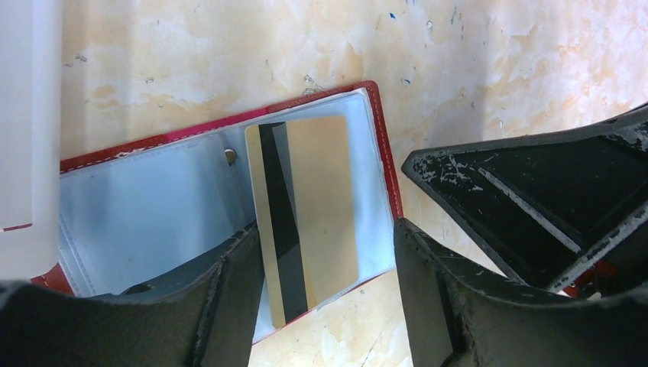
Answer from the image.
[request] Does the gripper lie to the right of the card holder seen at (x=153, y=199) in the frame? True or false?
[reply] True
[request] If the card holder seen at (x=153, y=199) stays put, which way does the loose tan card seen at (x=321, y=191) go to reach it, right or left?
[reply] left
